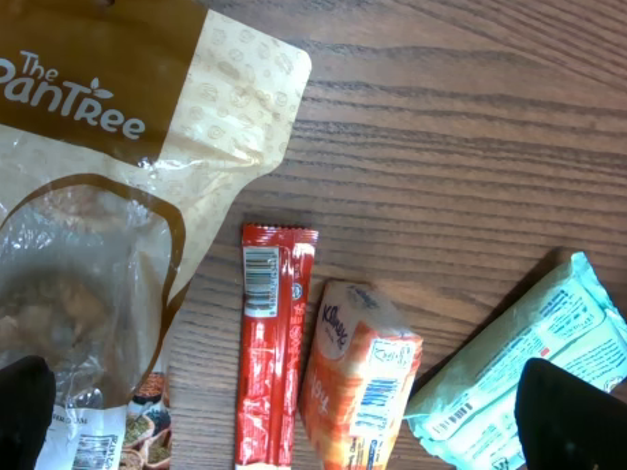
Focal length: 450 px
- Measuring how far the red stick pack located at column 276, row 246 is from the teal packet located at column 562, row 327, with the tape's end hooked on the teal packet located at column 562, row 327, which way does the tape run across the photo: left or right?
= left
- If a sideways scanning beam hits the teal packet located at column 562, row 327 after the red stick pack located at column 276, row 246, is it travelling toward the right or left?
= right
